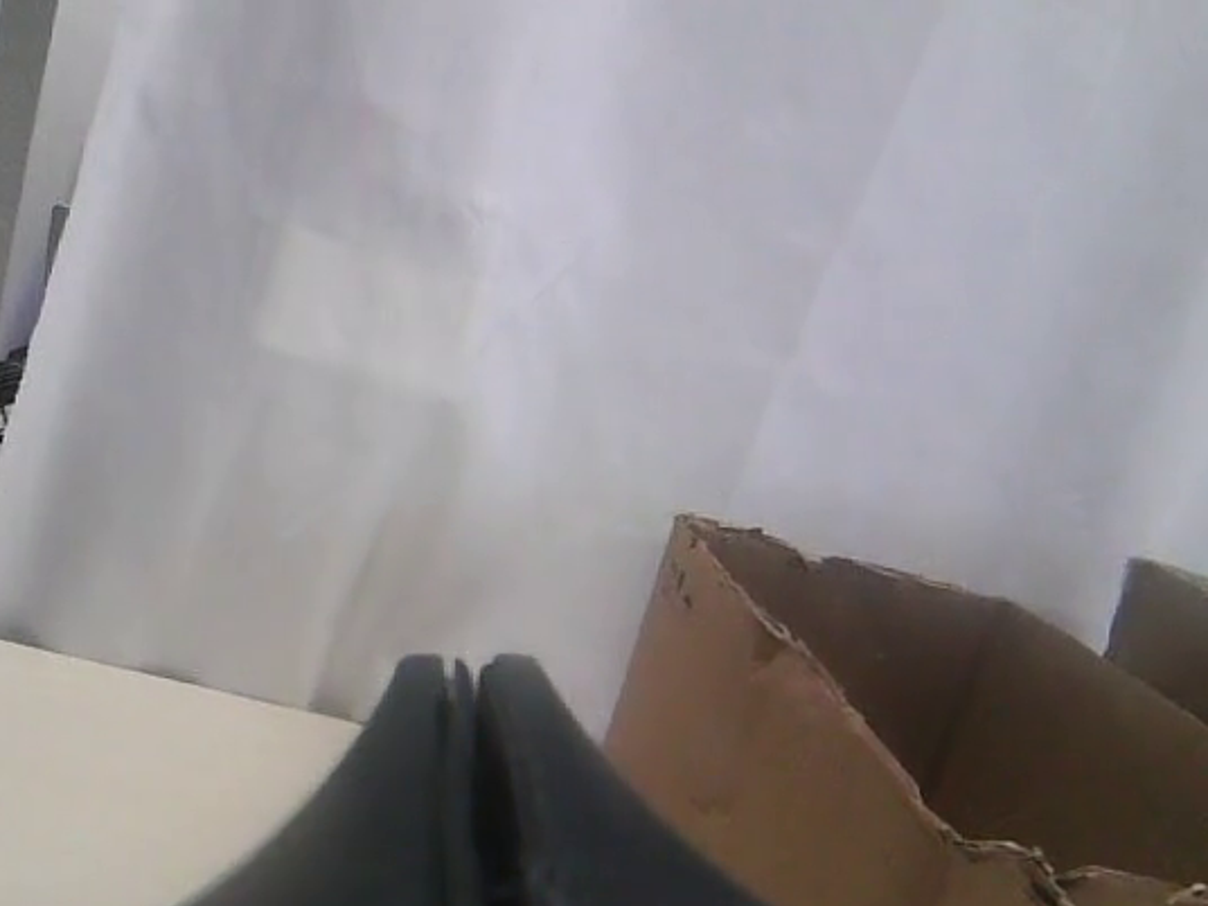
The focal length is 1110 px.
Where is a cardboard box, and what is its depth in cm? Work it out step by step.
Pixel: (1159, 625)
Endpoints: (1157, 564), (1157, 688)
Apparent span = 688 - 564 = 124 px
Physical span ≈ 6.1 cm
Distance = focal length * physical span / apparent span = 1110 * 6.1 / 124 = 54.6 cm
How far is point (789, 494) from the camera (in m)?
0.665
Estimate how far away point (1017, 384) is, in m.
0.660
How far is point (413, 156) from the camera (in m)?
0.591
